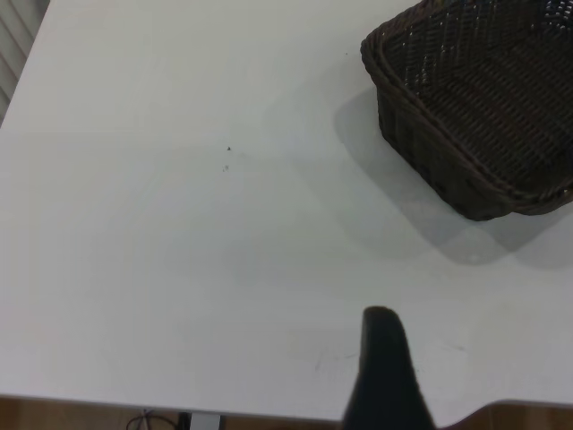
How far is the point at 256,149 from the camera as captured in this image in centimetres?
50.3

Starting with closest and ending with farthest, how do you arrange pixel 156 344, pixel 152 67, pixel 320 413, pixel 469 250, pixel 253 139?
pixel 320 413 < pixel 156 344 < pixel 469 250 < pixel 253 139 < pixel 152 67

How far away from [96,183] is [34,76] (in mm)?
142

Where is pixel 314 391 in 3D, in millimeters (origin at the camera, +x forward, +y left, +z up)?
(405, -16, -125)

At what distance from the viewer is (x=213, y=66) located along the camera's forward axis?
0.545m

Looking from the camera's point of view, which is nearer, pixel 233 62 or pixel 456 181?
pixel 456 181

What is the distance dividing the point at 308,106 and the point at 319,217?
12.0cm

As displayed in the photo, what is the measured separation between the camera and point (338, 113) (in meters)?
0.523

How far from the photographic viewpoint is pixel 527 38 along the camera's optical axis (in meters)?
0.559

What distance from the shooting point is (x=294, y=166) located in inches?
19.50

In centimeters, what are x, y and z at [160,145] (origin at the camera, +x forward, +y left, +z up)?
(50.3, 12.0, 7.0)

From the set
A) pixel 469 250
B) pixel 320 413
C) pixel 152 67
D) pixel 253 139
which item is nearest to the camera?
pixel 320 413

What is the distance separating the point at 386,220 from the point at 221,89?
20.6 centimetres

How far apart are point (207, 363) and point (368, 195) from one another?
19.7 centimetres

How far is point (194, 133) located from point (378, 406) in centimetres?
44.7

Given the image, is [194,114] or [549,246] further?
[194,114]

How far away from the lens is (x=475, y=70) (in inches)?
21.22

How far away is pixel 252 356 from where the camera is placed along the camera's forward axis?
41.7cm

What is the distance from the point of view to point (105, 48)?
0.553 metres

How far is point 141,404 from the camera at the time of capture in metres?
0.401

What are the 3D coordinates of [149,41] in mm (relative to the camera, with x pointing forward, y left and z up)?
(559, 144, 182)

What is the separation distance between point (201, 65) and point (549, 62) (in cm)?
34.2

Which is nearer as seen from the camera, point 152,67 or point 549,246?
point 549,246
